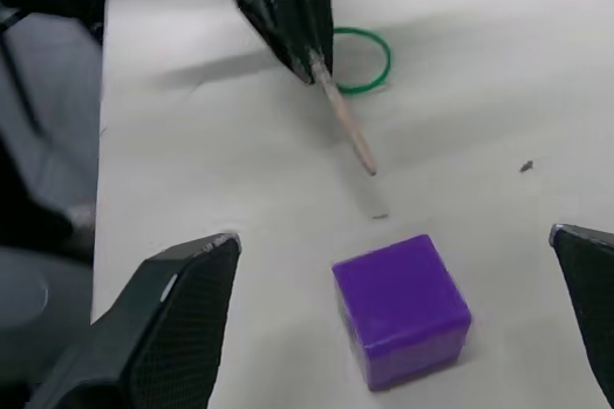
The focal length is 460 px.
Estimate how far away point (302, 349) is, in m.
0.126
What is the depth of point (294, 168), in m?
0.174
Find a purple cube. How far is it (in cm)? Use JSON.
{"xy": [406, 313], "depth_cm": 10.8}
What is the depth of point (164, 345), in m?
0.064
